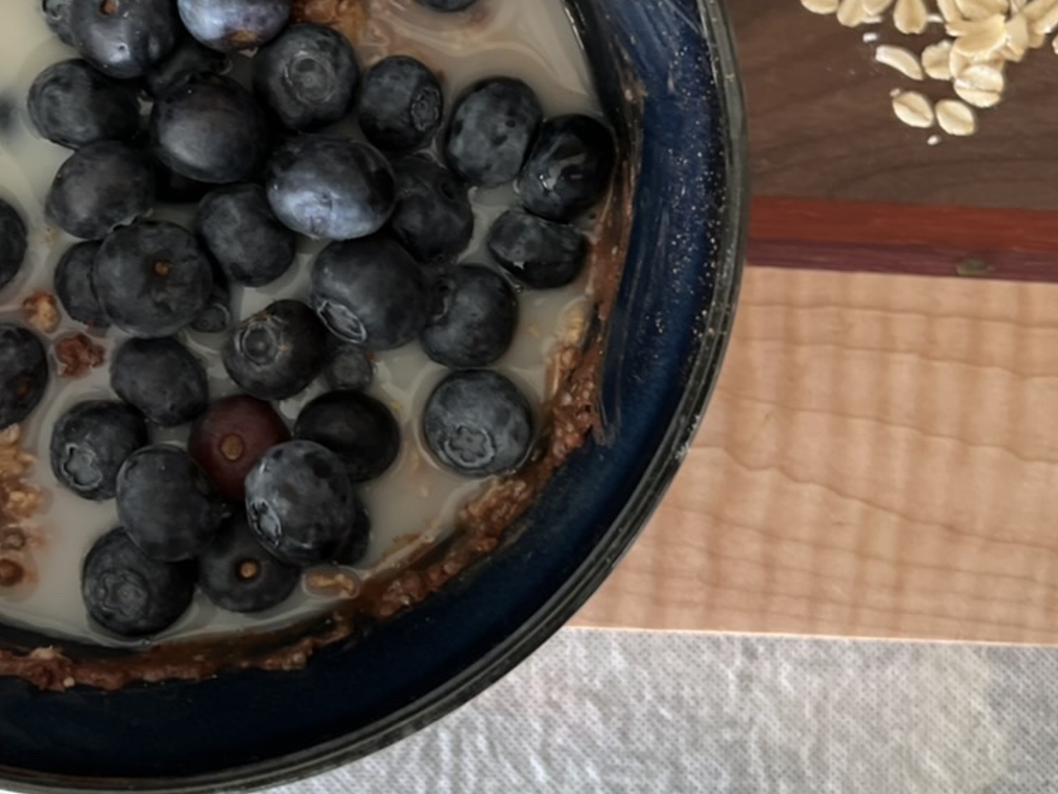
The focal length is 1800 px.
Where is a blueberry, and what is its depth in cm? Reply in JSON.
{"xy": [329, 187], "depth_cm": 22.4}
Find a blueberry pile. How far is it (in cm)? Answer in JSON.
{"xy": [233, 212], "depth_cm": 23.1}
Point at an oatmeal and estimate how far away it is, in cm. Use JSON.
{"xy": [150, 245], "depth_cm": 22.7}
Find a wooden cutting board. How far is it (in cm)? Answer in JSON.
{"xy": [931, 253], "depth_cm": 26.1}
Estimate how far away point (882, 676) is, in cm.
28.3
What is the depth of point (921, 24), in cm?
26.4
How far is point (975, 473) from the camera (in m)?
0.262
